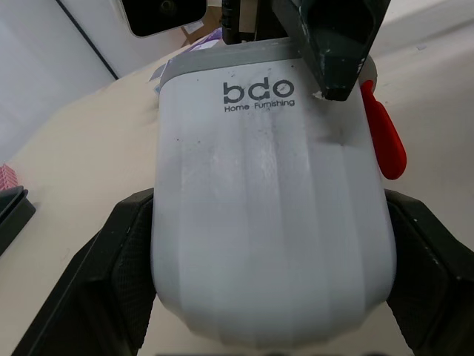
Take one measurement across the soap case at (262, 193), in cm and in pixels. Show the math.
Physical size ≈ 5.7 cm
Endpoints: (153, 203), (381, 184)
Size in the image = √((381 − 153)² + (203 − 184)²) = 229 px
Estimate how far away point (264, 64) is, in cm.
7.9
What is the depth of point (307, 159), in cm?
6.9
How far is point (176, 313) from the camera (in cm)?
6.8
